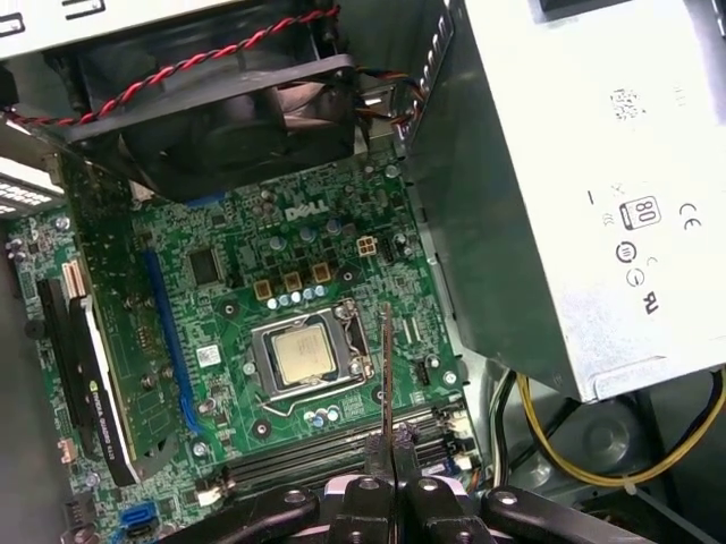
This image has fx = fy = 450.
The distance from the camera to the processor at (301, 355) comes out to 27.0 cm.
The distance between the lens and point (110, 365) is 20.1 cm.
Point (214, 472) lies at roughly 26.5 cm from the camera.
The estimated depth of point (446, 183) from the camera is 22.0 cm.
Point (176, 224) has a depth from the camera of 27.7 cm.
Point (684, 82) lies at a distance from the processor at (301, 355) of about 21.9 cm.
